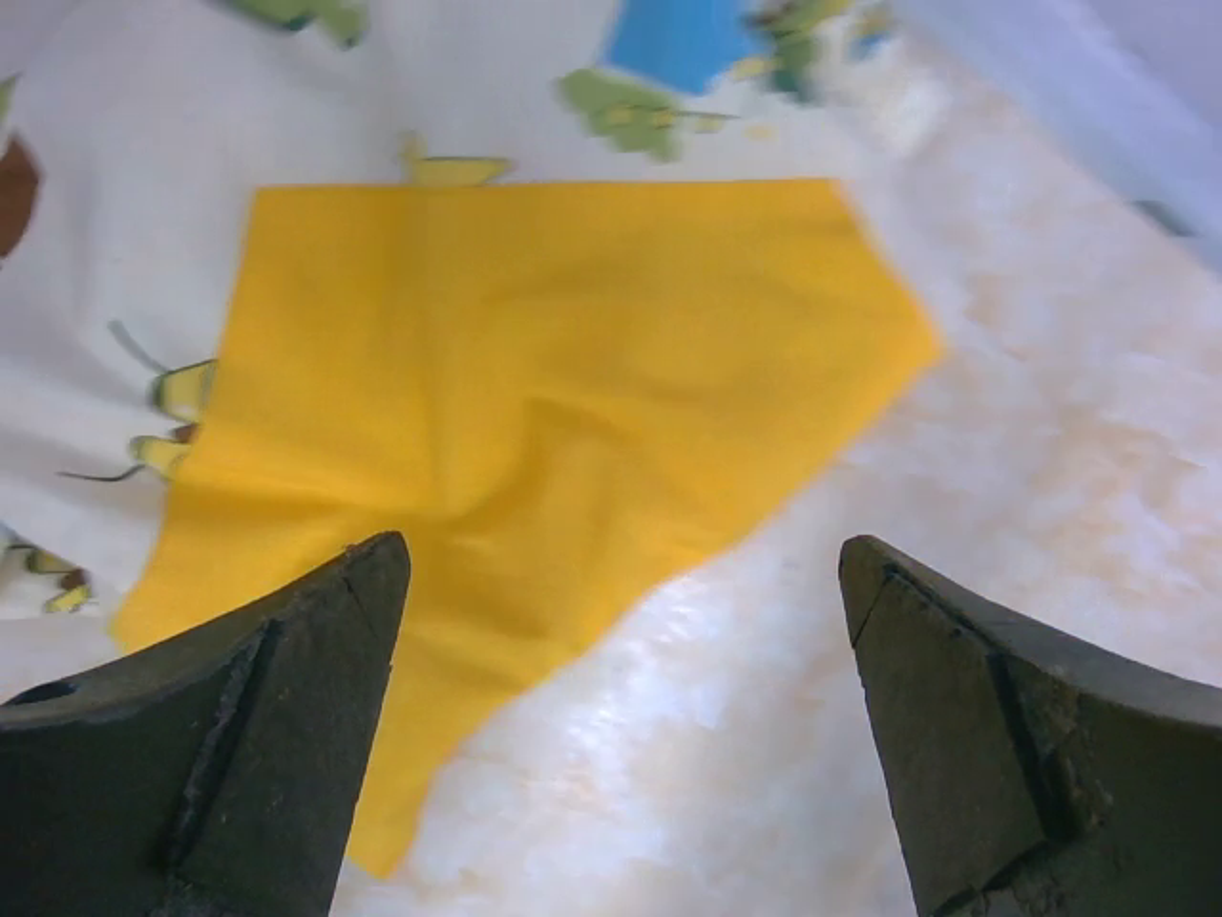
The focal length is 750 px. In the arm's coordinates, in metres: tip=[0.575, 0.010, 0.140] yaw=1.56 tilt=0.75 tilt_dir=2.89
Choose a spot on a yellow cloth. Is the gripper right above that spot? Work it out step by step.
Yellow cloth: pixel (569, 383)
Spot straight below the gripper: (560, 469)
Gap right in the image ≈ 0.004 m
Gap up in the image ≈ 0.030 m
Image right, in the arm's axes = (cos(yaw), sin(yaw)) = (cos(1.56), sin(1.56)) = (0.011, 1.000)
Image up, in the arm's axes = (-sin(yaw), cos(yaw)) = (-1.000, 0.011)
Move = gap right × image right + gap up × image up = 0.004 × (0.011, 1.000) + 0.030 × (-1.000, 0.011) = (-0.030, 0.004) m
New position = tip + move = (0.575, 0.010) + (-0.030, 0.004) = (0.545, 0.014) m
Length of the move = √((-0.030)² + 0.004²) = 0.030 m
Lined up (within 0.02 m)? 0.030 ≥ 0.02, so no
